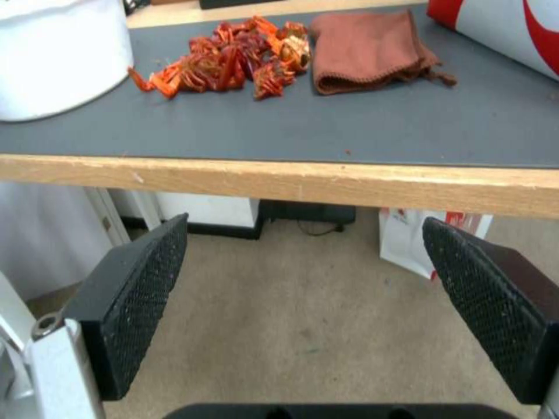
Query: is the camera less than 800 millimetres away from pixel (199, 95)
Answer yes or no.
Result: Yes
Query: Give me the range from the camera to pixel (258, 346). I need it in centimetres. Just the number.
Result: 101.5
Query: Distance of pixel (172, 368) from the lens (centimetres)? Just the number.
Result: 101.7
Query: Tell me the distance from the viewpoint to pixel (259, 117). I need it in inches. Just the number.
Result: 11.3
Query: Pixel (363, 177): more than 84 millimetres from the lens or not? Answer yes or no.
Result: Yes
